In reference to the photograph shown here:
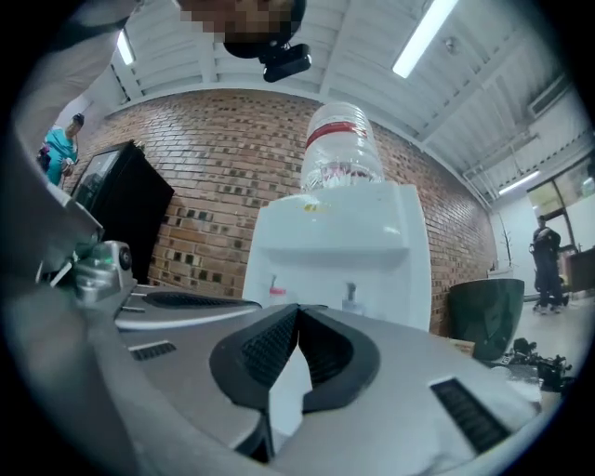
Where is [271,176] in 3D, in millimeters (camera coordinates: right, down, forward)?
(-156, -352, 802)

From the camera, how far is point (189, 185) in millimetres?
689

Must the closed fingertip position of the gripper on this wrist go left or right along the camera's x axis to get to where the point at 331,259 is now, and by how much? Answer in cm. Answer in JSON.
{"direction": "right", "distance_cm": 5.7}

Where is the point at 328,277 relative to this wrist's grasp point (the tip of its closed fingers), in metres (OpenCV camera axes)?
(0.055, 0.014, 0.103)

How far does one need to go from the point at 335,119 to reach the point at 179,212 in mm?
854

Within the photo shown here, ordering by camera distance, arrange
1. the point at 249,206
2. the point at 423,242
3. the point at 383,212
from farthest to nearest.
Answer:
the point at 249,206 > the point at 383,212 > the point at 423,242

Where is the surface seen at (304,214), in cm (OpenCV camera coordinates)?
(1.1, -3.4, 23.3)

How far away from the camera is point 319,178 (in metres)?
0.312

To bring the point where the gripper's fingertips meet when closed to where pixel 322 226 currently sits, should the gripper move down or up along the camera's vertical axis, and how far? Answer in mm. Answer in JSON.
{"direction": "up", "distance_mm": 65}

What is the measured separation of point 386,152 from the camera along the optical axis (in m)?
1.128

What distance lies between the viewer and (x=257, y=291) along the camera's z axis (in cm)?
25.3

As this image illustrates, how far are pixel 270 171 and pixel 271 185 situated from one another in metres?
0.105

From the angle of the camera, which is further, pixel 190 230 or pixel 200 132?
pixel 200 132

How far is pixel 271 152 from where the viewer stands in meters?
0.850

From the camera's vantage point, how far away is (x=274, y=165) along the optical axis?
0.826 meters

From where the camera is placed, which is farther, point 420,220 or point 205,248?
point 205,248

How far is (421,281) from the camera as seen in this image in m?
0.127

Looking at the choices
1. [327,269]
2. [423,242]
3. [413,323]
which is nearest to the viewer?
[413,323]

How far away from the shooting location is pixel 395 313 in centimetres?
14.2

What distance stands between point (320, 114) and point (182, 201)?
0.815 metres

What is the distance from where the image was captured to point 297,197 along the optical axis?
253 millimetres

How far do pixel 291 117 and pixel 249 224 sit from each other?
3.348 feet

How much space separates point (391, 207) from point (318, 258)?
0.424 ft

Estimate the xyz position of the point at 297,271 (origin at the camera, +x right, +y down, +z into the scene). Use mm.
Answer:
(0, 64, 239)

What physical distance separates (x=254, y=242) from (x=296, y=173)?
0.694 m

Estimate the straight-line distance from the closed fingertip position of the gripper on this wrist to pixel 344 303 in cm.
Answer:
12.0

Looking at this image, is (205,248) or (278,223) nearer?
(278,223)
